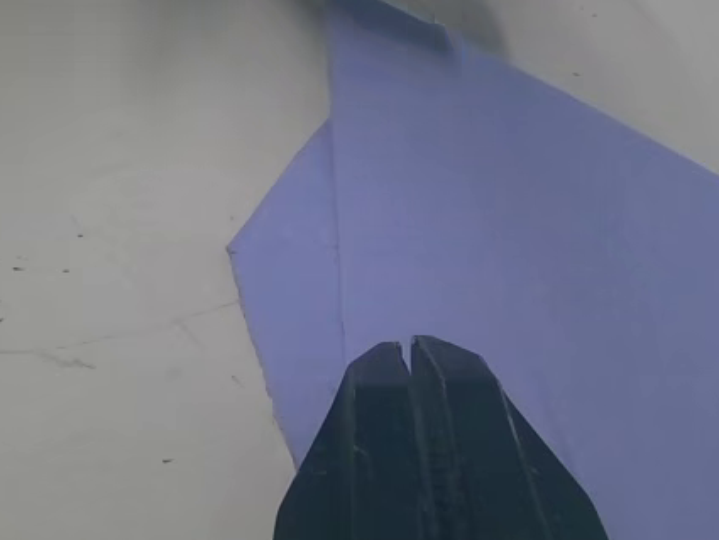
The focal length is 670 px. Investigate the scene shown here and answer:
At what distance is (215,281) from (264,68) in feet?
0.192

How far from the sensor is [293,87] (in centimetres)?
14.5

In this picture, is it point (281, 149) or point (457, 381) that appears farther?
point (281, 149)

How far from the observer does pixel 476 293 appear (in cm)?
12.2

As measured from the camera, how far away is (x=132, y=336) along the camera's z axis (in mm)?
108

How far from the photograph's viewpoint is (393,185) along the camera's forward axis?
0.425ft

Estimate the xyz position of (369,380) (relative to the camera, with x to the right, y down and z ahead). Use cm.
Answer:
(0.1, 1.3, 7.9)

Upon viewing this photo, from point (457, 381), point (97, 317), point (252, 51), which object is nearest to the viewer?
point (457, 381)

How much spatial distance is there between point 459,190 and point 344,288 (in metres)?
0.036

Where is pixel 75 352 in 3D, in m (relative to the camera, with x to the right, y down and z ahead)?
(-0.046, 0.013, 0.105)

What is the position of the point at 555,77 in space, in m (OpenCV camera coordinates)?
(0.050, -0.049, 0.169)

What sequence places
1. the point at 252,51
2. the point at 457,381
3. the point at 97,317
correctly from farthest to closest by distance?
the point at 252,51 > the point at 97,317 > the point at 457,381

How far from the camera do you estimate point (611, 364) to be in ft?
0.394

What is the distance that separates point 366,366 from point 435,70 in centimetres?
9.2

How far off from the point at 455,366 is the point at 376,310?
0.108 ft

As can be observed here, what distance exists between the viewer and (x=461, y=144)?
0.464ft

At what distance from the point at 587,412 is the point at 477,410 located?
0.159 feet

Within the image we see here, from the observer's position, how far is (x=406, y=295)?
0.381 ft

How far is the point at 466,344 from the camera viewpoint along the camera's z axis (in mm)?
114

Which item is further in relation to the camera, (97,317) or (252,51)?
(252,51)

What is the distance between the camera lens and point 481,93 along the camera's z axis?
0.505 ft

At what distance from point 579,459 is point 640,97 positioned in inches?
4.24

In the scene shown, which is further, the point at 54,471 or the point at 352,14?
the point at 352,14
